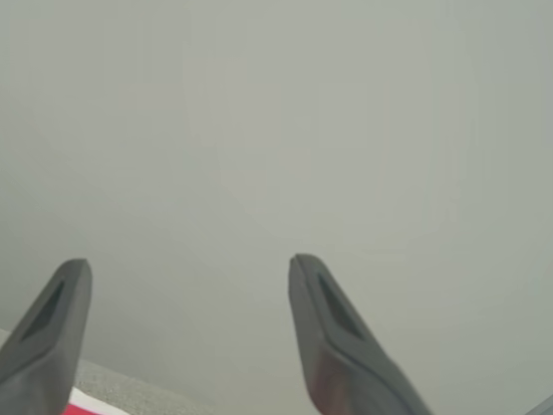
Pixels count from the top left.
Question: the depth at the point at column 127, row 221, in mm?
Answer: Somewhere near 522 mm.

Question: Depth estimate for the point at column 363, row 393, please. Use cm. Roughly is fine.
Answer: 8 cm or so.

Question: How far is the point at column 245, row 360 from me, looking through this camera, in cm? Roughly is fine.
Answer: It's about 66 cm away.

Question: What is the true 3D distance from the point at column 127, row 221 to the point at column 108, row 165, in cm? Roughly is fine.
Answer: Estimated: 7 cm.

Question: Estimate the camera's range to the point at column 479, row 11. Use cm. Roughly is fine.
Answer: Somewhere near 49 cm.

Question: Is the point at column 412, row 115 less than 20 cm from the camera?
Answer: No.

